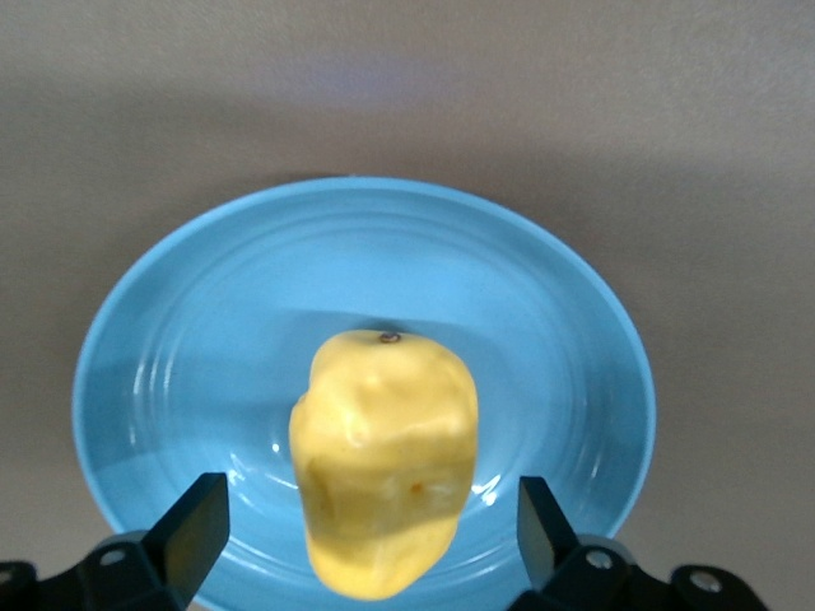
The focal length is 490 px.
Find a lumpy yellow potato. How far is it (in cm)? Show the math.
Pixel: (385, 462)
Endpoints: (293, 465), (475, 465)
Size in the image = 475 − 293 = 182 px
Actual size ≈ 5.3 cm
Depth = focal length × actual size ÷ size in the image = 490 × 5.3 ÷ 182 = 14.3 cm
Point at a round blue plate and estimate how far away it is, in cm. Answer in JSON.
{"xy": [167, 369], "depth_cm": 16.9}
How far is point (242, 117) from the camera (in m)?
0.147
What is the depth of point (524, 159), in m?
0.155
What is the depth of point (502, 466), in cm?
19.1
